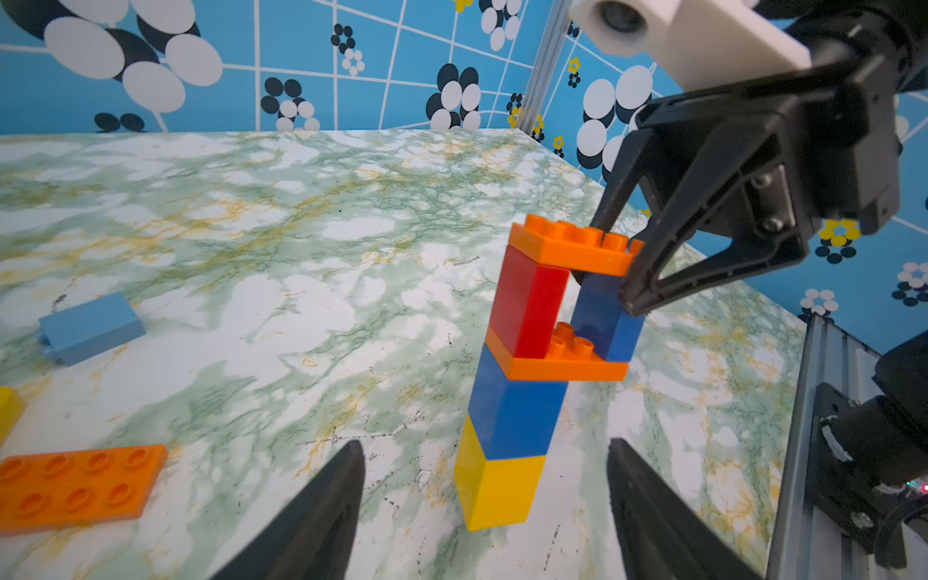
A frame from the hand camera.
<question>If this image were a map with north pointing up, which of the yellow brick @ (498,486) or the orange brick @ (562,244) would lie further north?</question>
<answer>the orange brick</answer>
<question>When handing tools across in bottom-to-top image order, which of the orange brick @ (562,244) or the yellow brick @ (498,486) passes over first?</question>
<answer>the yellow brick</answer>
